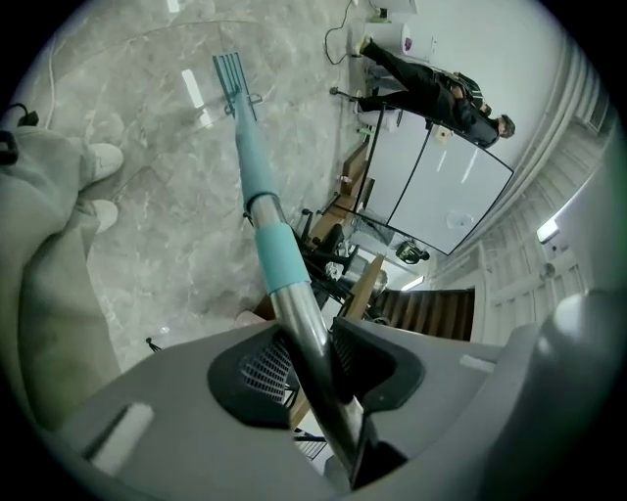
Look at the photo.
Input: Is the distance from the camera to the spot at pixel column 289, row 150 smaller than the distance from the camera to the spot at pixel column 382, row 184? Write 1 for yes and 0 for no.
Output: 1
Input: Is the distance from the camera to the spot at pixel column 389, row 307 smaller than the distance from the camera to the spot at pixel column 235, row 264? Write 1 for yes and 0 for no.
Output: 0
Input: Is the distance from the camera to the spot at pixel column 382, row 208 smaller than the distance from the camera to the spot at pixel column 396, row 137? Write 1 for yes and 0 for no.
Output: 0
Input: What's the depth of the spot at pixel column 364, row 157 in this frame (centimeters)? Answer in a sentence.
Output: The distance from the camera to the spot at pixel column 364, row 157 is 221 centimetres.
